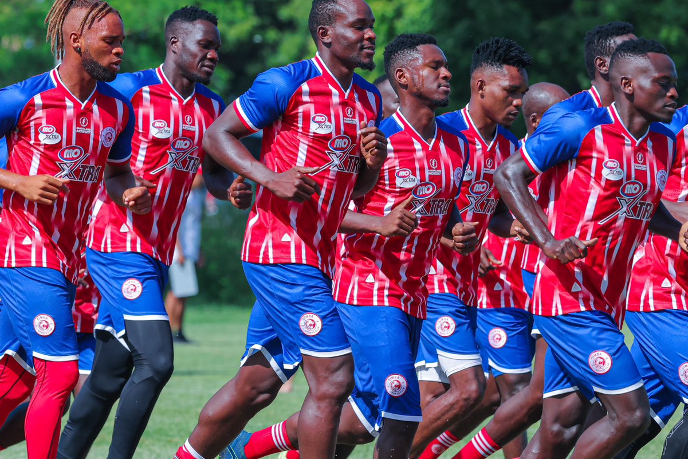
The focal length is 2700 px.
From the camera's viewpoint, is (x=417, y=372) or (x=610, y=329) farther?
(x=417, y=372)

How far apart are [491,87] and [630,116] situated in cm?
250

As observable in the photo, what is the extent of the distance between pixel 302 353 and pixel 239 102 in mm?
1264

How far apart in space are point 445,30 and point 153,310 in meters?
47.9

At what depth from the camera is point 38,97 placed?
43.0 ft

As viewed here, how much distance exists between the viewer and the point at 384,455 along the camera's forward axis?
42.5 ft

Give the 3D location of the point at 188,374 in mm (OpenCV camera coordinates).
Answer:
(-1886, 1761, 32742)

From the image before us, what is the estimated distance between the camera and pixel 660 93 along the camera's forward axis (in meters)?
12.4

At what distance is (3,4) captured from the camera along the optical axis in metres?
66.7

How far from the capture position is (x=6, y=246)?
1287 cm

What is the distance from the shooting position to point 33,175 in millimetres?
12643

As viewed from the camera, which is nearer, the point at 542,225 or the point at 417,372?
the point at 542,225

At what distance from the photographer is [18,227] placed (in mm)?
12869

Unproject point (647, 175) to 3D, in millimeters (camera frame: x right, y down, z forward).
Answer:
(1407, -250, 12498)

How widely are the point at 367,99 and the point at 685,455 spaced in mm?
2342

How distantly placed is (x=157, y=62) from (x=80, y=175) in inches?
2302

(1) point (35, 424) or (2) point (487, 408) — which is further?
(2) point (487, 408)

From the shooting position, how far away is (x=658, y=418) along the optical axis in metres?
13.5

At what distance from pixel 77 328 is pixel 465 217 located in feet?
8.08

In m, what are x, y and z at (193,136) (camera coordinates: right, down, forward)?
(-0.84, -0.52, 15.04)

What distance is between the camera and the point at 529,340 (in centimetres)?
1622
